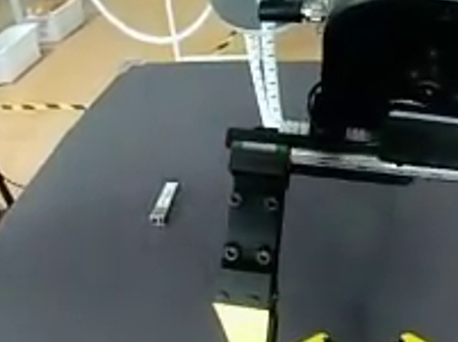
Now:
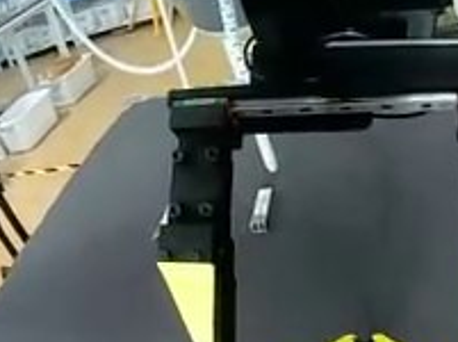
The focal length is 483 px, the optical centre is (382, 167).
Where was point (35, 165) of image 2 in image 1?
[13, 100]
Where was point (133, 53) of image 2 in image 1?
[127, 3]
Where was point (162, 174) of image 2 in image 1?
[158, 147]
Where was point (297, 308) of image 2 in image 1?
[287, 307]
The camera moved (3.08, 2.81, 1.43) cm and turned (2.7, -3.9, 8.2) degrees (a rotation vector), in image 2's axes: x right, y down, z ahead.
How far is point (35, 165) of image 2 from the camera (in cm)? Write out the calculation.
In image 1: (13, 100)
Lens distortion: too large to triangulate
Depth by eye ≈ 222.1 cm
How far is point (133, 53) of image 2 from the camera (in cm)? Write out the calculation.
In image 1: (127, 3)
Lens distortion: too large to triangulate
Depth by eye ≈ 338.4 cm
